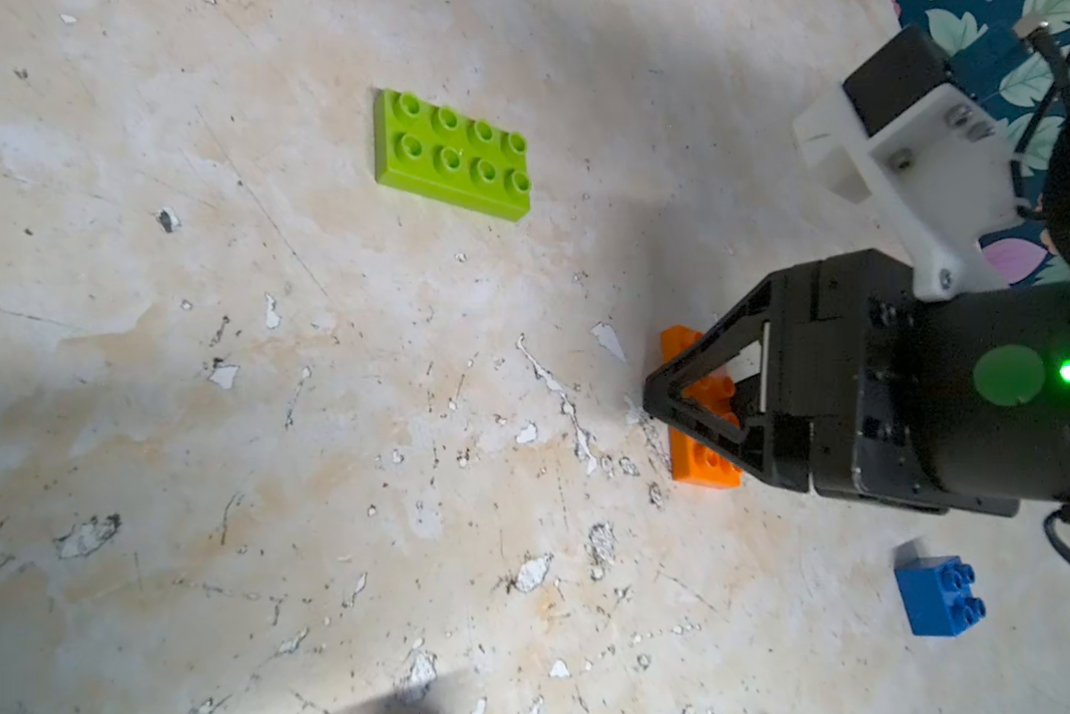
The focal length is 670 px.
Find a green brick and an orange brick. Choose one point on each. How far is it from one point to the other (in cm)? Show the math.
Green brick: pixel (449, 158), depth ≈ 24.9 cm
Orange brick: pixel (716, 401), depth ≈ 26.0 cm
Gap across the image ≈ 13.4 cm
Depth gap = 26.0 − 24.9 = 1.1 cm
Distance = √(gap across the image² + depth gap²) = √(13.4² + 1.1²) = 13.4 cm
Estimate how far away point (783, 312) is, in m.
0.210
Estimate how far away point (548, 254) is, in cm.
27.8
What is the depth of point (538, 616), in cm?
23.0
